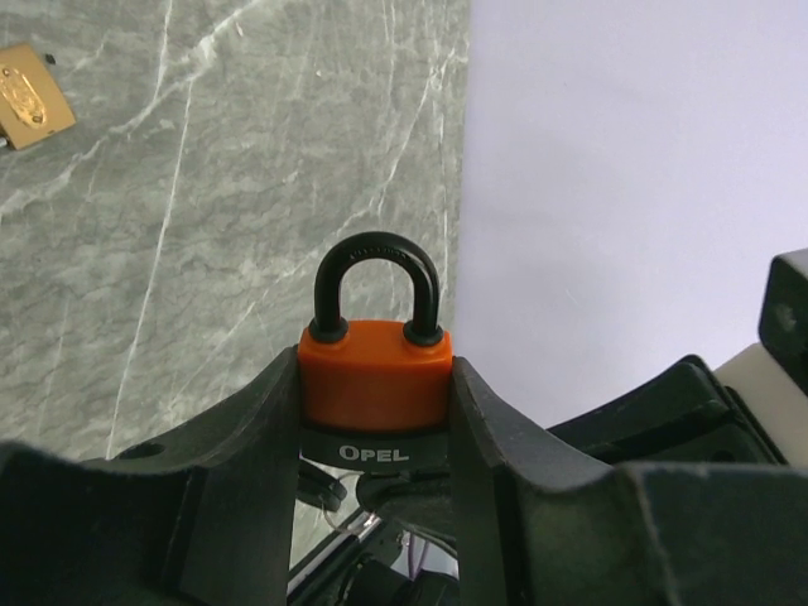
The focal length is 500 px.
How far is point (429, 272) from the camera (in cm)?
12.5
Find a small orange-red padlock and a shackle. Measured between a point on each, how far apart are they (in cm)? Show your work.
Small orange-red padlock: pixel (374, 375), depth ≈ 12.8 cm
Shackle: pixel (371, 245), depth ≈ 12.2 cm
Difference in the image plane ≈ 3.3 cm
Depth difference = 12.8 - 12.2 = 0.6 cm
Straight-line distance = sqrt(difference in the image plane^2 + depth difference^2) = sqrt(3.3^2 + 0.6^2) = 3.4 cm
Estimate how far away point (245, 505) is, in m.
0.085
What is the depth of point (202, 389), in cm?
34.2
